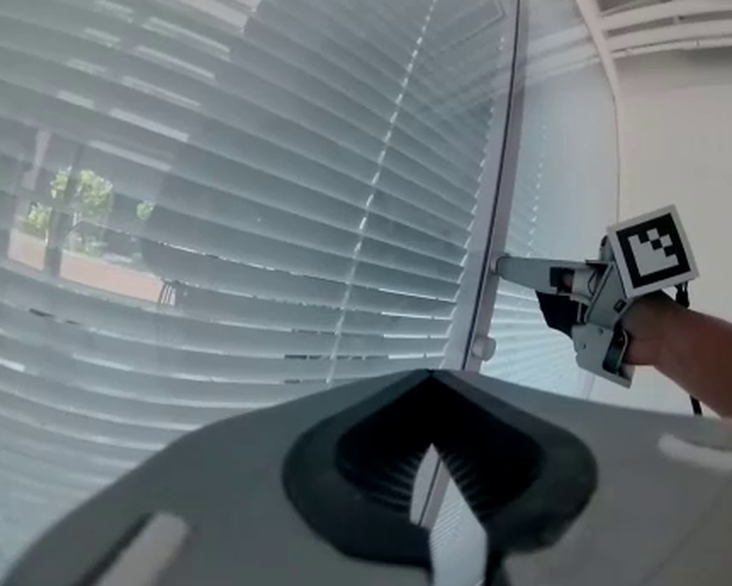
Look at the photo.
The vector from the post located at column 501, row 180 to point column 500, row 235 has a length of 74mm.
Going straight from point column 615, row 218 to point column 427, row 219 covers 1189mm.
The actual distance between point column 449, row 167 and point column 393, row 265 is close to 138mm.
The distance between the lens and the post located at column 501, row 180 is 276mm.
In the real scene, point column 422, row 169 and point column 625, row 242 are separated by 210mm, point to point.
